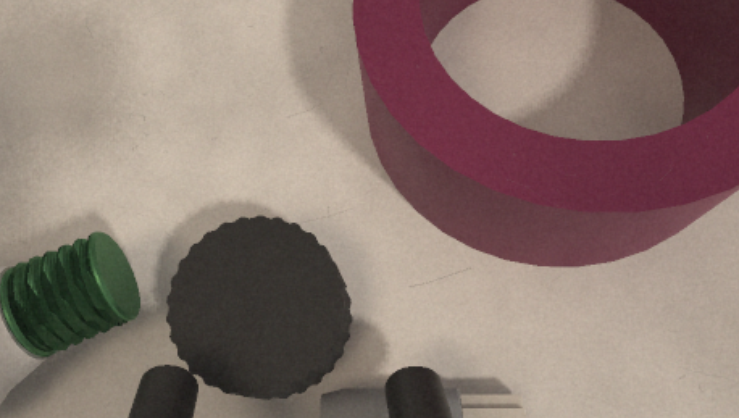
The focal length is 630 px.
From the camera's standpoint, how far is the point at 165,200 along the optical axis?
191 mm

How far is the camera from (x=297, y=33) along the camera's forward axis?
0.679ft

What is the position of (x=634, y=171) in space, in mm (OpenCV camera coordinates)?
(54, -8, 135)

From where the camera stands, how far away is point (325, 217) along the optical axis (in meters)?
0.19

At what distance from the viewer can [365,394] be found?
160 millimetres

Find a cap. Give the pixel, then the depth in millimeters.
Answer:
[258, 309], 155 millimeters

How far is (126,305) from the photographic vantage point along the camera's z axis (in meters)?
0.16

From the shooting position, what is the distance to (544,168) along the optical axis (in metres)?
0.14

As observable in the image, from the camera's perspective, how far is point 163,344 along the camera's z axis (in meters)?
0.18

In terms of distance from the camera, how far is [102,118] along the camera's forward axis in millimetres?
202

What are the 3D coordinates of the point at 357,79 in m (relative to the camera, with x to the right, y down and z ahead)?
(-0.004, -0.041, 0.200)
